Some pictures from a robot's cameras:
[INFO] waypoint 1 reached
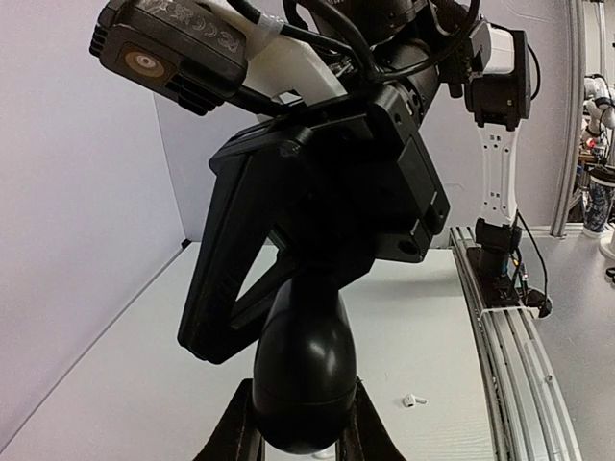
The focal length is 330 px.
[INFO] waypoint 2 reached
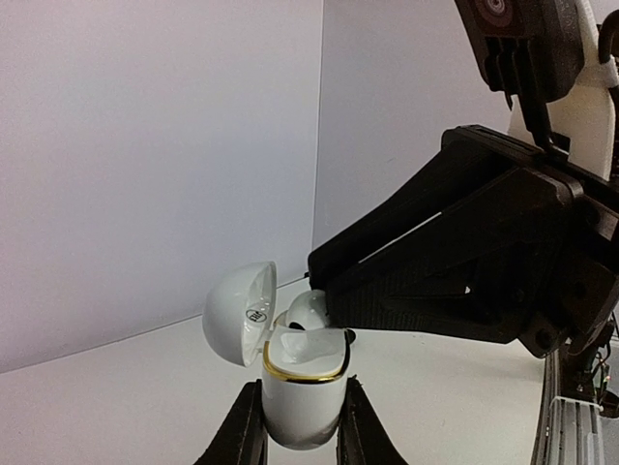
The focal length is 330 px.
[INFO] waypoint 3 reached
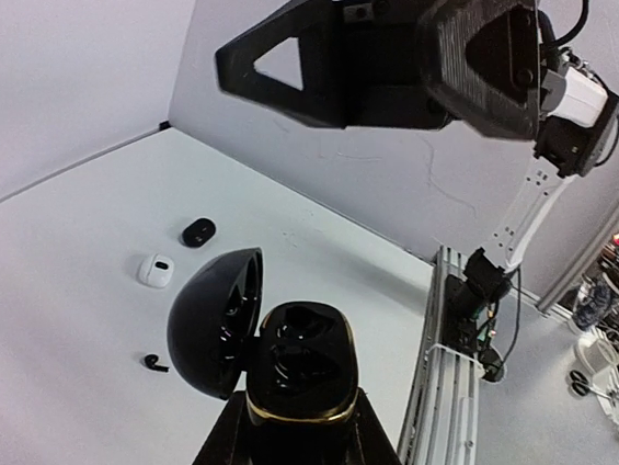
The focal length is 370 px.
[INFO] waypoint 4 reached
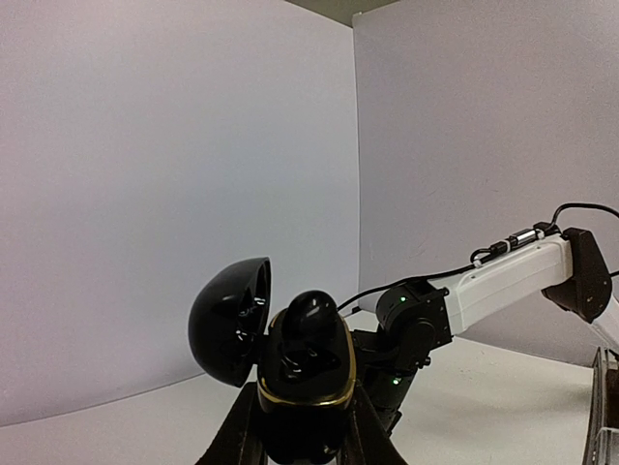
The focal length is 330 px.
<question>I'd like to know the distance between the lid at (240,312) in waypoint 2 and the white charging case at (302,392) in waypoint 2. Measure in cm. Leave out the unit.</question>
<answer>2.6</answer>
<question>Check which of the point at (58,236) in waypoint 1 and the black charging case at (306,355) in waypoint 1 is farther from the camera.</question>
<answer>point at (58,236) in waypoint 1</answer>
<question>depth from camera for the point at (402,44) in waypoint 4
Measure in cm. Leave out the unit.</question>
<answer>82.9</answer>
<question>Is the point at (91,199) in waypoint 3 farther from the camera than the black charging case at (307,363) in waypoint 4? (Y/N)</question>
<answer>Y</answer>
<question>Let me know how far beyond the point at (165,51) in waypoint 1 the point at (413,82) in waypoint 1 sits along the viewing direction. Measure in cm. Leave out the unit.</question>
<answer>6.6</answer>
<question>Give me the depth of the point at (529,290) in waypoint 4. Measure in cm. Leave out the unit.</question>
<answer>29.5</answer>
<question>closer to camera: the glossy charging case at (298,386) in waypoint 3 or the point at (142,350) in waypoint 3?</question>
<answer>glossy charging case at (298,386) in waypoint 3</answer>
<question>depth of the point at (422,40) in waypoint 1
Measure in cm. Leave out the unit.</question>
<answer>16.9</answer>
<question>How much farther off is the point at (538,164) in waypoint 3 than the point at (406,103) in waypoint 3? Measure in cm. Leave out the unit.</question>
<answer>32.3</answer>
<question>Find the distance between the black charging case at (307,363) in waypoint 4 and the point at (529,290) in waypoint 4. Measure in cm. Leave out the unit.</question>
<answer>33.3</answer>
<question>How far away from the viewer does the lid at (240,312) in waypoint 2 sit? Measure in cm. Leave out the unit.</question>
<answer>8.2</answer>
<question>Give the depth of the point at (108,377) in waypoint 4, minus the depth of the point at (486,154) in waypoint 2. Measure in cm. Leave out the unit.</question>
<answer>42.5</answer>
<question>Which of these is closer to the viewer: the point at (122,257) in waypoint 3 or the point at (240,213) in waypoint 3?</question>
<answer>point at (122,257) in waypoint 3</answer>
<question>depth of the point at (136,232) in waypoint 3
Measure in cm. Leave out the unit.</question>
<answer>55.2</answer>
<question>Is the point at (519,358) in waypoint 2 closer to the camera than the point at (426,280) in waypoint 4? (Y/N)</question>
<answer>N</answer>
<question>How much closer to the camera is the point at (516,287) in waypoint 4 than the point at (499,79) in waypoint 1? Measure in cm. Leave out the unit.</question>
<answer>5.3</answer>
